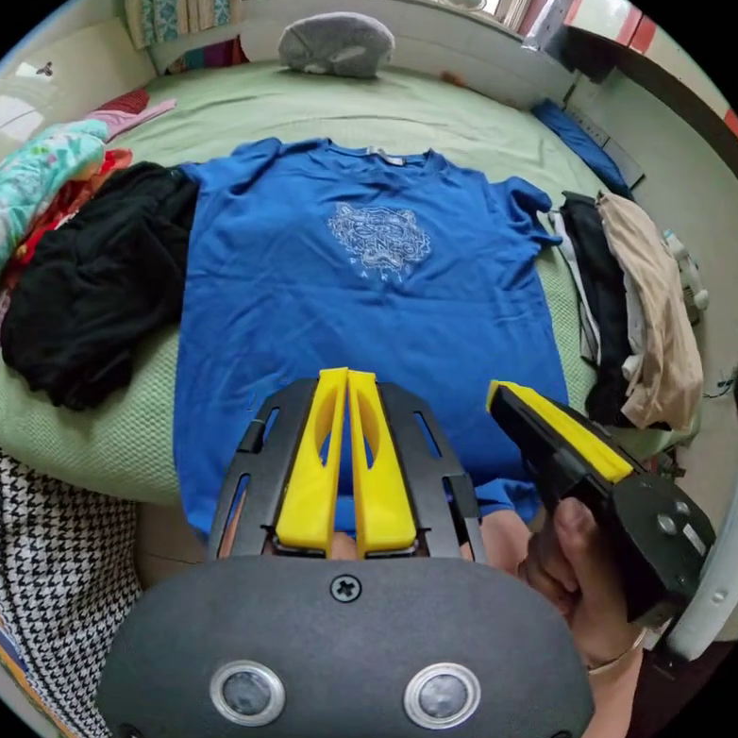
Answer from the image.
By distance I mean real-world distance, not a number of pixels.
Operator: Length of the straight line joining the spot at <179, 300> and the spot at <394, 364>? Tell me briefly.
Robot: The distance is about 273mm.
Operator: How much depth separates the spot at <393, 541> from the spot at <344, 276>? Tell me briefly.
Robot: That's about 264mm.
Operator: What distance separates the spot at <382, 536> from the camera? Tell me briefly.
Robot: The camera is 61mm from the spot at <382, 536>.
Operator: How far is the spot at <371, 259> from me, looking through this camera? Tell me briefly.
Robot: The spot at <371, 259> sits about 339mm away.
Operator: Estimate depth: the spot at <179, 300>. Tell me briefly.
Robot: The camera is 264mm from the spot at <179, 300>.
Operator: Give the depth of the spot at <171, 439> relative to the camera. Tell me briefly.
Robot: I'd say 249mm.
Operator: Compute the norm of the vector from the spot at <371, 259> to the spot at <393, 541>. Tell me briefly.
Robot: Around 338mm, point to point.
